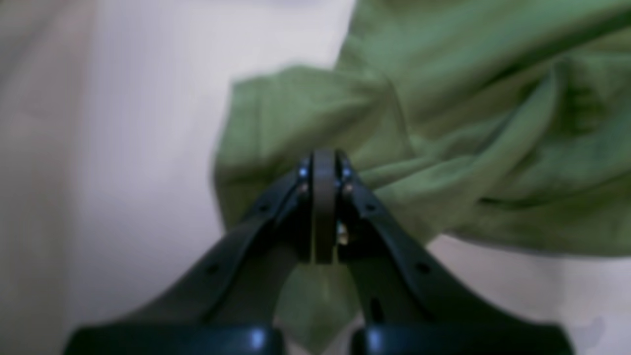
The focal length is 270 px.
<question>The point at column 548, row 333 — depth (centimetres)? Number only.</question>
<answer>3.9</answer>
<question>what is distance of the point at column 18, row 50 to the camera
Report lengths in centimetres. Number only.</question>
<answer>20.2</answer>
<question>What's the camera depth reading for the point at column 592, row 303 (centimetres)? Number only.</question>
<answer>13.0</answer>
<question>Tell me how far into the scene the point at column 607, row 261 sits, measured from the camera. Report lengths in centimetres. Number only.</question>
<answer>13.0</answer>
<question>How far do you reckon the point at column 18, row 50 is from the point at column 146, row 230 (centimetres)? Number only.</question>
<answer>18.1</answer>
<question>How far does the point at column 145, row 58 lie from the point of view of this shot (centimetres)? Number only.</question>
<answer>18.3</answer>
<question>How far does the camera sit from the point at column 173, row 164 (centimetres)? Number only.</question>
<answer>17.4</answer>
